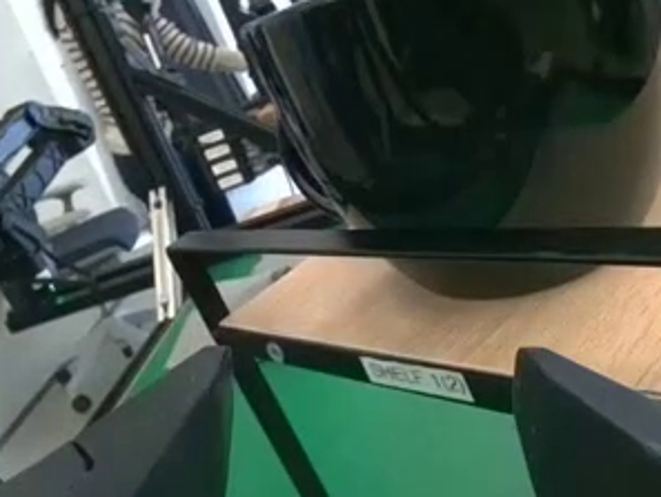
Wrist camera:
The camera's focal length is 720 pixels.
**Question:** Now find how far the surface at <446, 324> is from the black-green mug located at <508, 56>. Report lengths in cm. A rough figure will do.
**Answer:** roughly 7 centimeters

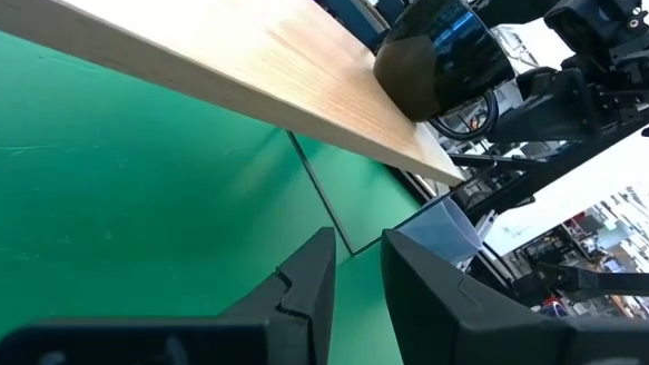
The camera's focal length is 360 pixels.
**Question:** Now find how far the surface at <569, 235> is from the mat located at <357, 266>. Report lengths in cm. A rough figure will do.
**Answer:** roughly 339 centimeters

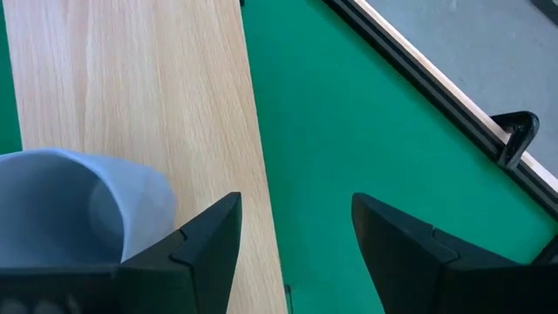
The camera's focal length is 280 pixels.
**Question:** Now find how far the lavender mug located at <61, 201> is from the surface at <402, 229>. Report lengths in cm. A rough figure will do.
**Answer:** roughly 21 centimeters

